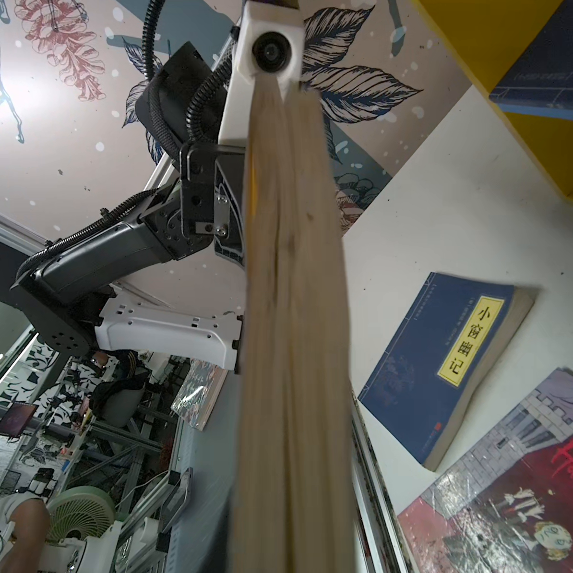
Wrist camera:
If the robot's leftward approach in the camera view was meant to end in line with the shelved navy book at [462, 320], which error did it make, overshot or stopped short? overshot
In a depth visualization where nearer surfaces are drawn brighter, which would appear brighter, the shelved navy book at [462, 320] or the whole Hamlet book at [571, 495]? the whole Hamlet book
Suppose a person claims the shelved navy book at [462, 320] is closer to the lens than the whole Hamlet book at [571, 495]. Is that person right or wrong? wrong
